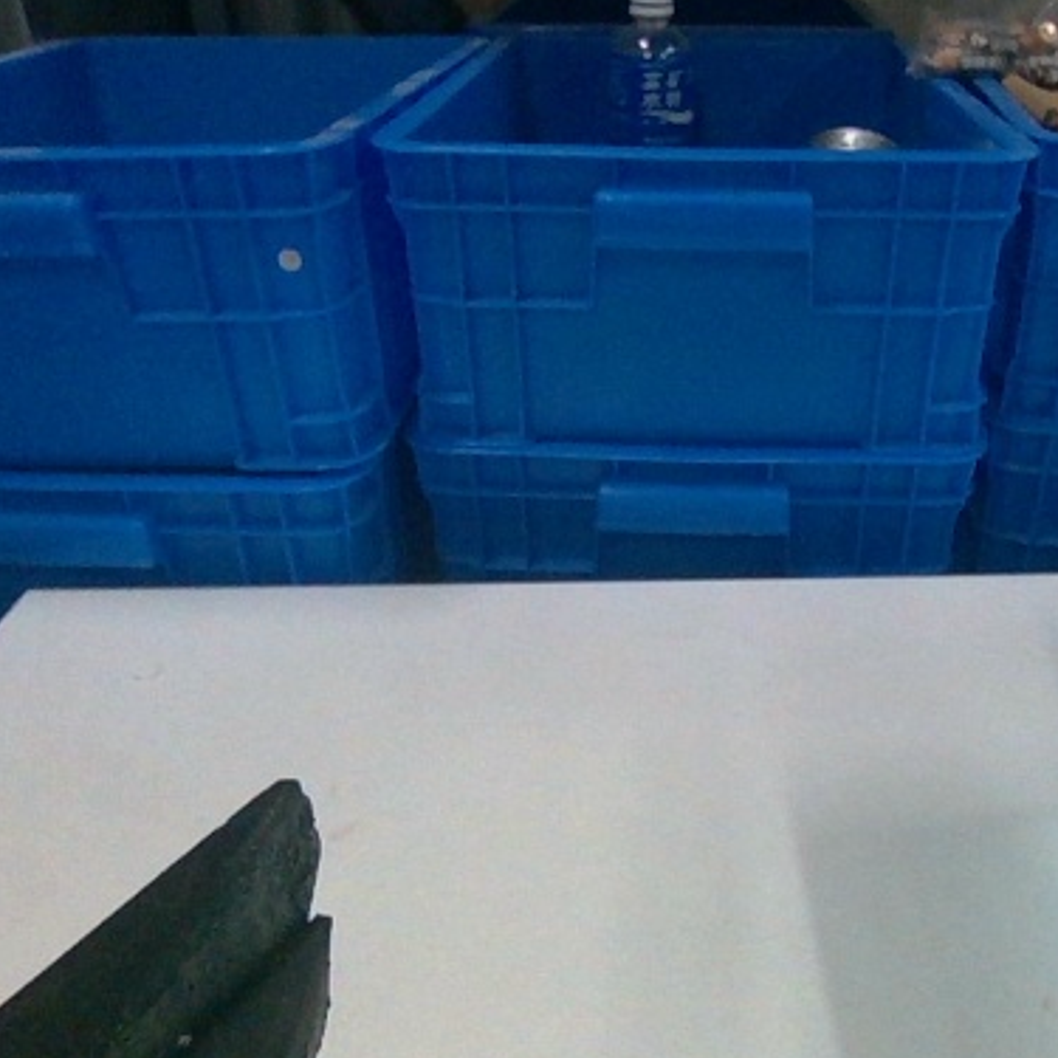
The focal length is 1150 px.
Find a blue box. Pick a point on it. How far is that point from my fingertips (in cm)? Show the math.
Where the fingertips would meet: pixel (795, 801), depth ≈ 10.0 cm
Blue box: pixel (751, 286), depth ≈ 56.5 cm
Ahead = object depth - fingertip depth = 56.5 - 10.0 = 46.5 cm
Right of the fingertips ≈ 1.9 cm
Down from the fingertips ≈ -14.9 cm
Straight-line distance = √(ahead² + right² + down²) = √(46.5² + 1.9² + (-14.9)²) = 48.9 cm
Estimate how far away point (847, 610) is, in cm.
57.1
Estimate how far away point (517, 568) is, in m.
0.653
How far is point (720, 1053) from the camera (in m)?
0.358
